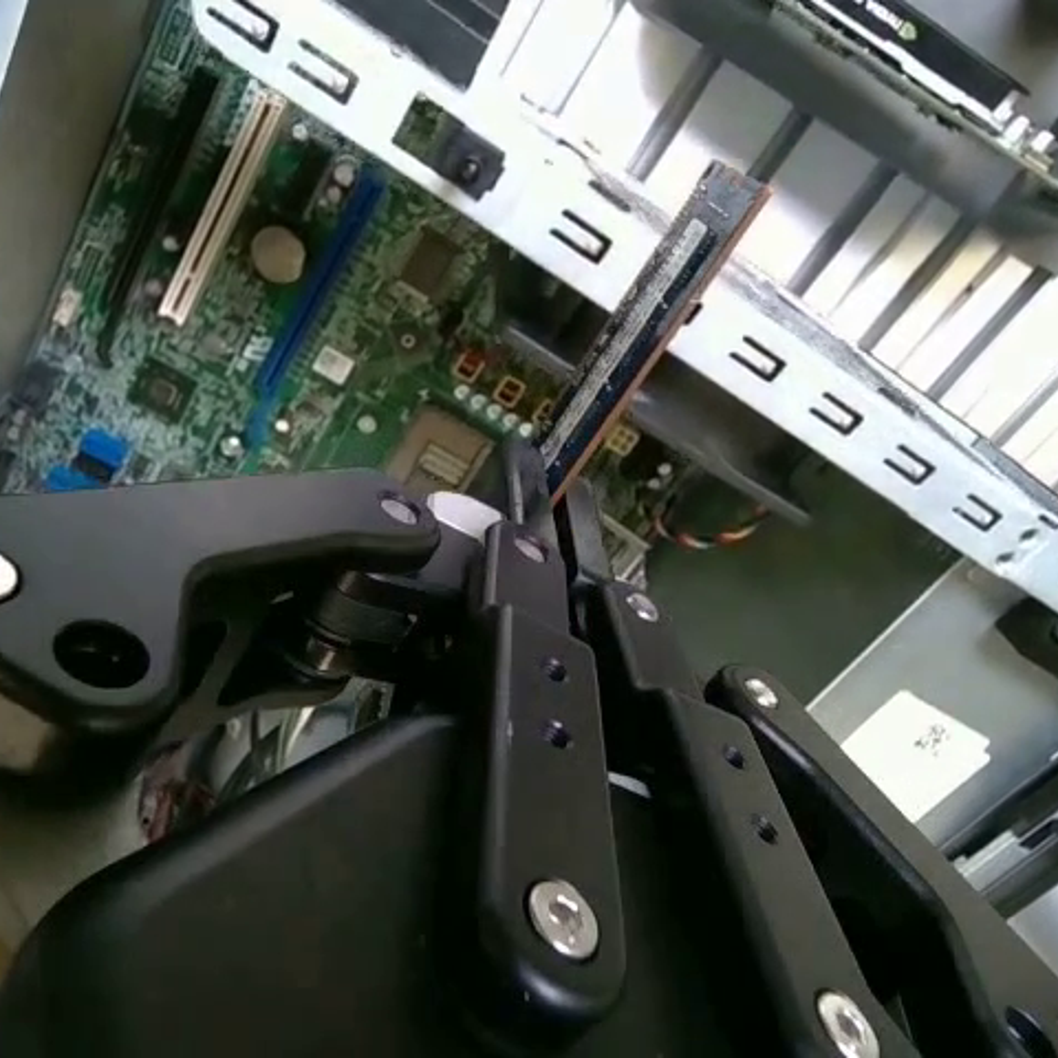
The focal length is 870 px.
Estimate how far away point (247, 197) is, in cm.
30.6
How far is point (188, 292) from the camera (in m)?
0.31
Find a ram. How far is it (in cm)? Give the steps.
Location: (649, 309)
Edge pixels: (547, 475), (743, 174)
Apparent size = √((743 - 547)² + (475 - 174)²) = 359 px
Physical size ≈ 5.4 cm
Distance from the camera = focal length × physical size / apparent size = 870 × 5.4 / 359 = 13.1 cm
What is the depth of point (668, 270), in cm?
13.4
